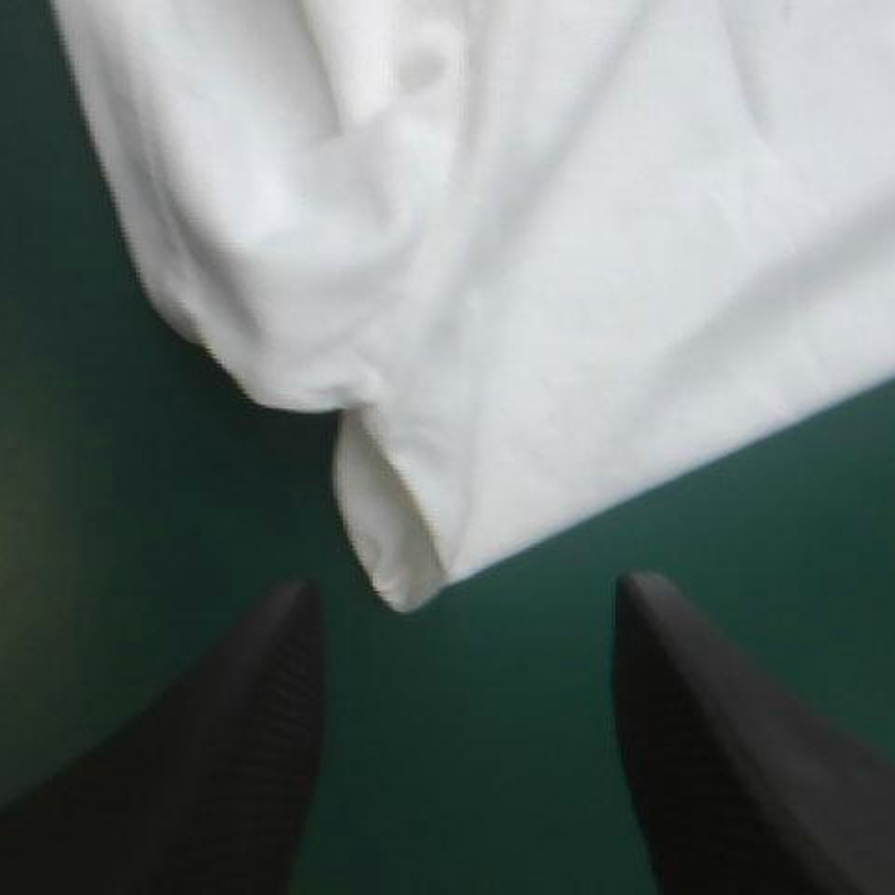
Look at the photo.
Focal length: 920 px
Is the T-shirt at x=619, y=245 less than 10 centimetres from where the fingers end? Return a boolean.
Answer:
false
